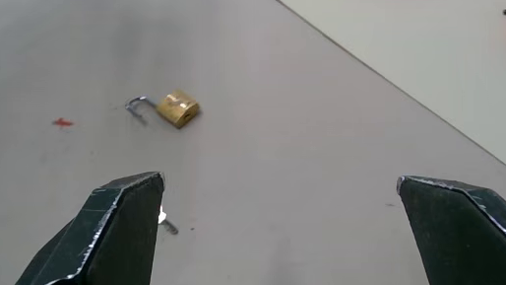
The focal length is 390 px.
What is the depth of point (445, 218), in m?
0.082
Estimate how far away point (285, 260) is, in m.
0.211
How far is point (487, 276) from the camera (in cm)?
6.9
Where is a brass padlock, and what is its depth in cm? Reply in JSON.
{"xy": [178, 107], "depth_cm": 26.6}
